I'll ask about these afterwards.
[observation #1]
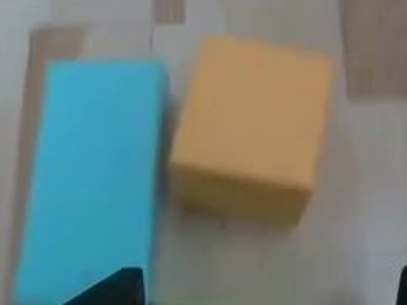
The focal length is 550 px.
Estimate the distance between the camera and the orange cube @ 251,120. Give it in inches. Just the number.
4.4
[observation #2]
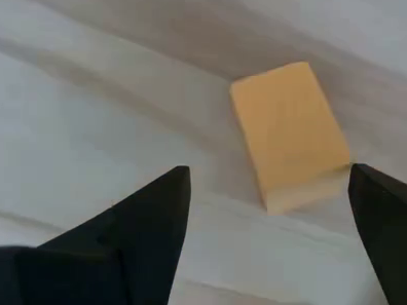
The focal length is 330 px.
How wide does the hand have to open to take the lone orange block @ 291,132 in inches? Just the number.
1.3
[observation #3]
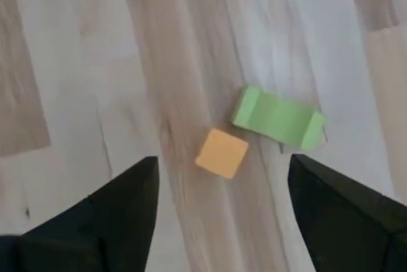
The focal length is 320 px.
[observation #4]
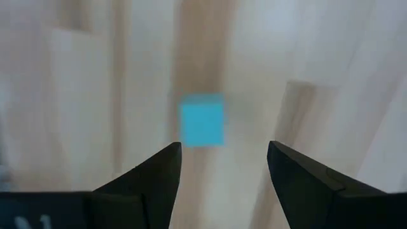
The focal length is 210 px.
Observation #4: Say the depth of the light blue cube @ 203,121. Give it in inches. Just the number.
5.5
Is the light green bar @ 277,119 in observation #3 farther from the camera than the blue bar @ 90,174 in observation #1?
Yep.
